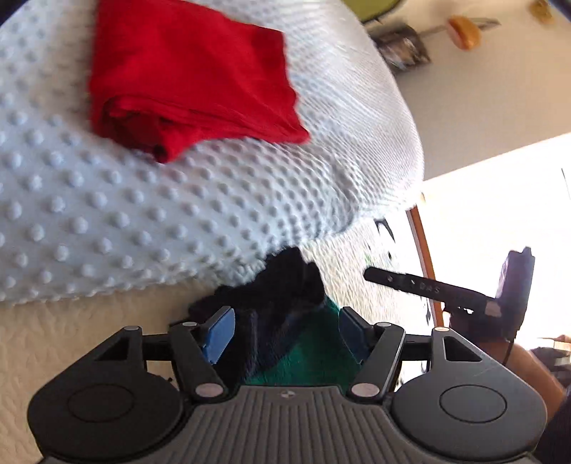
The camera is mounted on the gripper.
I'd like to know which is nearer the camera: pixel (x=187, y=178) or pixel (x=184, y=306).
Pixel (x=187, y=178).
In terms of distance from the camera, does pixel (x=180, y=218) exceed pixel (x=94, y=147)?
Yes.
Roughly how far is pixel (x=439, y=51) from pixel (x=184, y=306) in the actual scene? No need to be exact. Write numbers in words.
Two hundred one centimetres.
